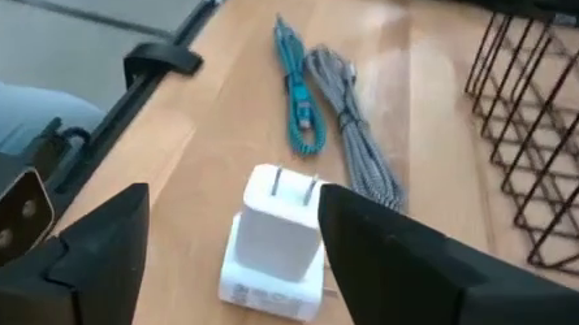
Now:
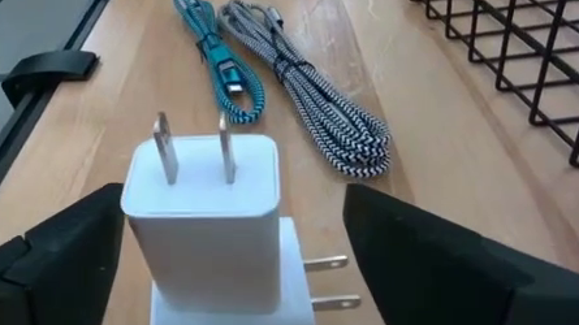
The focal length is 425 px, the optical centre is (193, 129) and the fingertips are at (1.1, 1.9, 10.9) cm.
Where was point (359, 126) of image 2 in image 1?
[388, 185]
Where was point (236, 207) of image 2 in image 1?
[303, 219]
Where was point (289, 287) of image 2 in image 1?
[311, 273]
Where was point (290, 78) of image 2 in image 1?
[348, 131]
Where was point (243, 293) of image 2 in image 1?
[285, 267]
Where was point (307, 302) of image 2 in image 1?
[319, 286]
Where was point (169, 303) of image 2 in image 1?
[238, 259]
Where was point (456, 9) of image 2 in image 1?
[496, 112]
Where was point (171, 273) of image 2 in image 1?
[249, 243]
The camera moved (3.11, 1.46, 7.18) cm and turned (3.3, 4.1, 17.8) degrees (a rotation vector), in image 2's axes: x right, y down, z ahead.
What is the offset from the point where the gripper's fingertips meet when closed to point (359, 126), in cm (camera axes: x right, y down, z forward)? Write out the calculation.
In image 1: (388, 185)
Lens distortion: small
Without the rotation = (388, 185) rotated by (-3.3, -4.1, -17.8) degrees = (365, 151)
Shift in y = 151 - 126 = 25 px
Pixels from centre = 151 - 129 = 22 px
Depth = (focal length * move down - pixels from centre * move ahead) / shift = (425 * 1.46 - 22 * 7.18) / 25 = (620.5 - 157.96) / 25 = 462.54 / 25 = 18.5 cm
Right of the camera = (x - centre x) * depth / focal length = (359 - 193) * 18.5 / 425 = 7.2 cm
Down from the camera = (y - centre y) * depth / focal length = (126 - 129) * 18.5 / 425 = -0.1 cm
Offset = (right, down, depth) - fingertips = (7.2, -0.1, 18.5) - (1.1, 1.9, 10.9) = (6.1, -2.0, 7.6) cm
Would closing now pinch that exact spot? no
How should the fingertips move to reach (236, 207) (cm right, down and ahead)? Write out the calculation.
In image 1: (303, 219)
Lens distortion: small
Without the rotation = (303, 219) rotated by (-3.3, -4.1, -17.8) degrees = (298, 209)
Shift in x = 298 - 236 = 62 px
Pixels from centre = 298 - 193 = 105 px
Depth = (focal length * move right - pixels from centre * move ahead) / shift = (425 * 3.11 - 105 * 7.18) / 62 = (1321.75 - 753.9) / 62 = 567.85 / 62 = 9.2 cm
Right of the camera = (x - centre x) * depth / focal length = (236 - 193) * 9.2 / 425 = 0.9 cm
Down from the camera = (y - centre y) * depth / focal length = (207 - 129) * 9.2 / 425 = 1.7 cm
Offset = (right, down, depth) - fingertips = (0.9, 1.7, 9.2) - (1.1, 1.9, 10.9) = (-0.2, -0.2, -1.7) cm
Would closing now pinch that exact spot? yes
